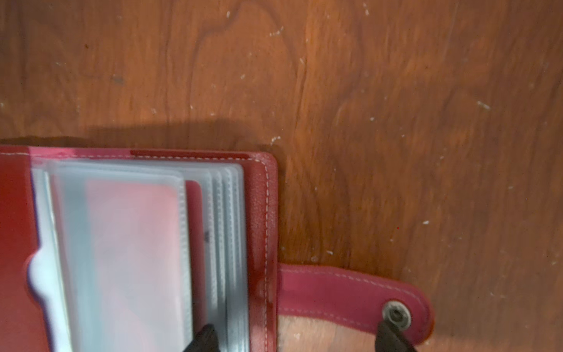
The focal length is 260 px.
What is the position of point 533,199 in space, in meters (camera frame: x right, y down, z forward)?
(0.092, 0.008, 0.088)

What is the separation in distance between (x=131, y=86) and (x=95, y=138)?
0.99 inches

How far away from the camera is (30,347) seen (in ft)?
0.39

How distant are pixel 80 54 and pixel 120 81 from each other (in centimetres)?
1.8

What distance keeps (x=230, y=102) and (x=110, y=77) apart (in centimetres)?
4.8

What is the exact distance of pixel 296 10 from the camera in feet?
0.31

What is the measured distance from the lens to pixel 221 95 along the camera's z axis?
0.332 ft

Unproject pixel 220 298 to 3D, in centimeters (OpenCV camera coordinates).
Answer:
(-2.2, 4.1, 9.3)

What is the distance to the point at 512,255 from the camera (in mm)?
91

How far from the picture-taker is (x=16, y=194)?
0.11m

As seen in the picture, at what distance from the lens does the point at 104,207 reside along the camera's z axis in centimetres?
9.0

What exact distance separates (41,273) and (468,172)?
175 millimetres

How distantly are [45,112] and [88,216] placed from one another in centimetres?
5.1

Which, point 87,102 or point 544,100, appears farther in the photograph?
point 87,102

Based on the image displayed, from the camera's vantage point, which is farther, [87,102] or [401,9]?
[87,102]

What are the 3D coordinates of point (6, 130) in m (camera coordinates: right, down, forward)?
(-0.113, -0.017, 0.115)

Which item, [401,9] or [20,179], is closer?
[401,9]

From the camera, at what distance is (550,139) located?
3.36 inches

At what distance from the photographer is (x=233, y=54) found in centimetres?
9.9

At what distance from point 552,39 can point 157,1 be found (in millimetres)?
137

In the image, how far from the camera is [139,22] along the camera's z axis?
10.3cm
